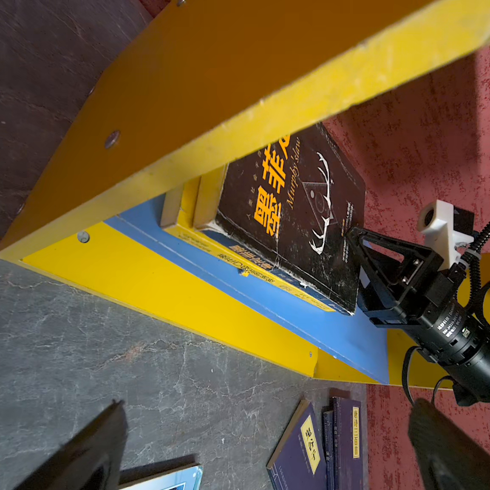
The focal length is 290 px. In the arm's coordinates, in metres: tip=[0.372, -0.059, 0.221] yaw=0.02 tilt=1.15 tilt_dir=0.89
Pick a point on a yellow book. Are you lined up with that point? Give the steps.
Yellow book: pixel (179, 200)
Going straight down, the gripper lands at: (25, 384)
Gap right in the image: about -0.001 m
Gap up in the image: about 0.089 m
Image right, in the arm's axes = (cos(yaw), sin(yaw)) = (cos(0.02), sin(0.02)) = (1.000, 0.020)
Image up, in the arm's axes = (-sin(yaw), cos(yaw)) = (-0.020, 1.000)
Move = gap right * image right + gap up * image up = -0.001 * (1.000, 0.020) + 0.089 * (-0.020, 1.000) = (-0.003, 0.089) m
Goal = tip + move = (0.372, -0.059) + (-0.003, 0.089) = (0.369, 0.030) m
Distance to move = sqrt((-0.003)^2 + 0.089^2) = 0.089 m
Lined up (within 0.02 m)? 0.089 >= 0.02, so no
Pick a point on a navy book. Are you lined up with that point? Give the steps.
Navy book: pixel (295, 466)
Going straight down, the gripper lands at: (25, 384)
Gap right in the image: about 0.369 m
Gap up in the image: about -0.140 m
Image right, in the arm's axes = (cos(yaw), sin(yaw)) = (cos(0.02), sin(0.02)) = (1.000, 0.020)
Image up, in the arm's axes = (-sin(yaw), cos(yaw)) = (-0.020, 1.000)
Move = gap right * image right + gap up * image up = 0.369 * (1.000, 0.020) + (-0.140) * (-0.020, 1.000) = (0.372, -0.133) m
Goal = tip + move = (0.372, -0.059) + (0.372, -0.133) = (0.744, -0.192) m
Distance to move = sqrt(0.372^2 + (-0.133)^2) = 0.395 m
Lined up (within 0.02 m)? 0.395 >= 0.02, so no
